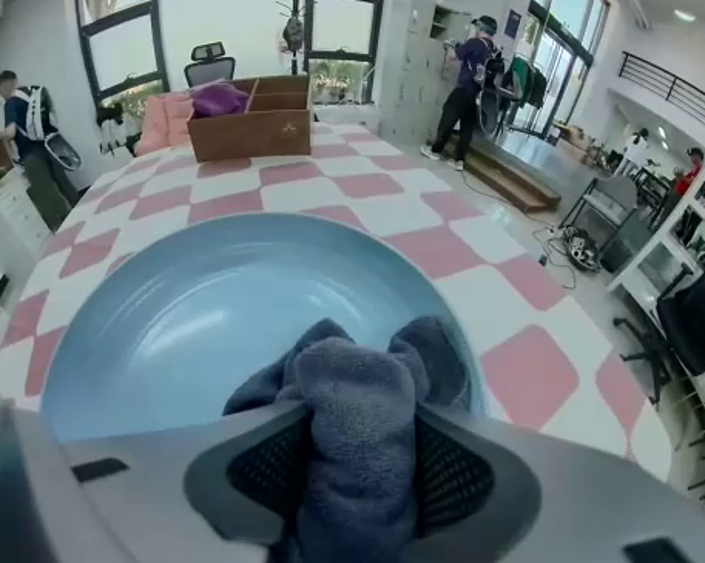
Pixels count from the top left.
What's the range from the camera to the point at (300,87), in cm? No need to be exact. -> 35cm
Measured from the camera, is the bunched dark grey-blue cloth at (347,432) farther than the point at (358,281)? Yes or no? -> no
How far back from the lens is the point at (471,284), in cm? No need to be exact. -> 19cm
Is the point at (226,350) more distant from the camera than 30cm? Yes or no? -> no
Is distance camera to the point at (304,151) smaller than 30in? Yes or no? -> yes
